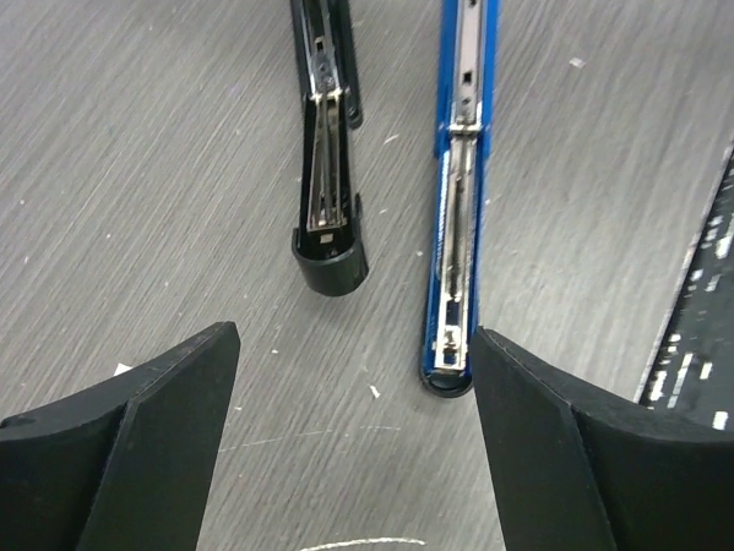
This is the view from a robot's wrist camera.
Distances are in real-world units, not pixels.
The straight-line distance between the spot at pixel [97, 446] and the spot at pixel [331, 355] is 18.6cm.
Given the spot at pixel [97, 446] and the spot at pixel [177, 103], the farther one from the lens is the spot at pixel [177, 103].
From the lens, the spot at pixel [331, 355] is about 25.3cm away.
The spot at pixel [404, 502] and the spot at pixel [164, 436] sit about 16.4cm from each other.
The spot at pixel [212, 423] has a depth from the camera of 12.4cm.
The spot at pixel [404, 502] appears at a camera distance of 22.6cm.
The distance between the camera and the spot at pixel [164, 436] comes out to 9.3cm.
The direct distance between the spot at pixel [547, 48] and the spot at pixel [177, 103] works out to 24.3cm.
